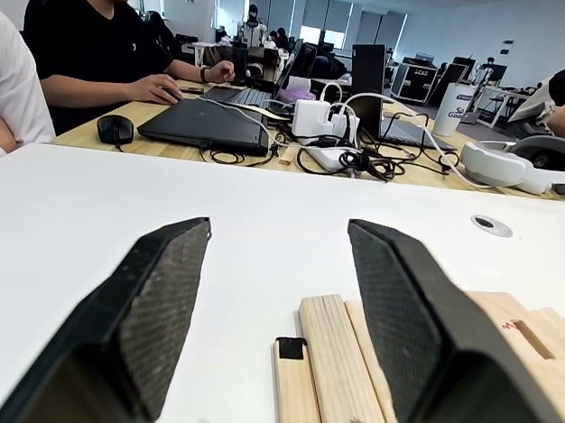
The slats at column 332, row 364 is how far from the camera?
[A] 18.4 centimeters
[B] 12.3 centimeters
A

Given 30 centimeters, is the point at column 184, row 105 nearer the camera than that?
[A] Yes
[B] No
B

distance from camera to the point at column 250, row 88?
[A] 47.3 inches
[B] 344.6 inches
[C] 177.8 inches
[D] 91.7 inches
A

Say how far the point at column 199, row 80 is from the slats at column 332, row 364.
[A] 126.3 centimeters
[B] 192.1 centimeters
A

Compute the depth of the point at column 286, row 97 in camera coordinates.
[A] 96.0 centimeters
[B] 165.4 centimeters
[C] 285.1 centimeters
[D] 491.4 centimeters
A

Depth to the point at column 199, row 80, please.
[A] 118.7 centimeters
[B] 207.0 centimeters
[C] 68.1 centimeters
A

